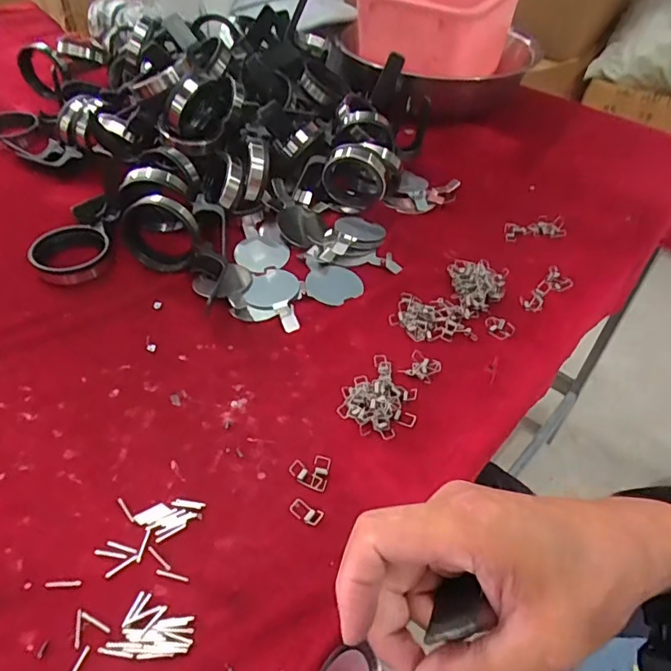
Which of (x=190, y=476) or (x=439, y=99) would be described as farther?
(x=439, y=99)

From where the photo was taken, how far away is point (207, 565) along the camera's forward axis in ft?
1.062

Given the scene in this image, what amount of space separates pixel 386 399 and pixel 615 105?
5.925 feet

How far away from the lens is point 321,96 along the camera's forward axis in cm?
66.4

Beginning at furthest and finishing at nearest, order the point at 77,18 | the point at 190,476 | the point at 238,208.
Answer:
the point at 77,18, the point at 238,208, the point at 190,476

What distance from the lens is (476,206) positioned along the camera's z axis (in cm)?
63.8

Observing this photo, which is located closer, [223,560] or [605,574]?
[605,574]

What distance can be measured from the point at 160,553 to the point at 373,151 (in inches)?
16.86

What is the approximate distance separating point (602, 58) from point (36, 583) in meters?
2.094

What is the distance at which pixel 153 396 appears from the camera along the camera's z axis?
412 mm

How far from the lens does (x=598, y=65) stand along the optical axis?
1.805m

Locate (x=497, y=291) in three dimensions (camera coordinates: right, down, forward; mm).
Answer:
(154, -42, 495)

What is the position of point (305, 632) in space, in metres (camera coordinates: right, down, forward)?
(-0.017, 0.171, 0.299)

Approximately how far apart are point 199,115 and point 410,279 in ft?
1.008

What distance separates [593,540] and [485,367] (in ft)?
0.761

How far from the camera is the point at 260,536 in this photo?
1.110 feet

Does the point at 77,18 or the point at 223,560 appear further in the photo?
the point at 77,18

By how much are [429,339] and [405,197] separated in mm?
231

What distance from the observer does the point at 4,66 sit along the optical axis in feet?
2.976

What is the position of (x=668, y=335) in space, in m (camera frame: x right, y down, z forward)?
(0.894, -0.001, 1.397)

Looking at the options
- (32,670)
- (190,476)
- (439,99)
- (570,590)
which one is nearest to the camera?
(570,590)

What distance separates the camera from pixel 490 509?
21.0 centimetres

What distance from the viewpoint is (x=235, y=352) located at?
44.5 centimetres
